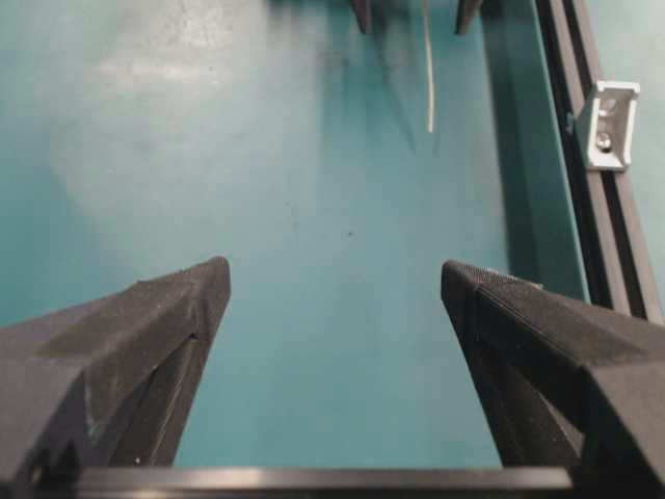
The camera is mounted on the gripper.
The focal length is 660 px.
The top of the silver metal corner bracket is 62 mm above the tabletop.
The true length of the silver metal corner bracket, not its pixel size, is 37 mm.
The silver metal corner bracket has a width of 25 mm.
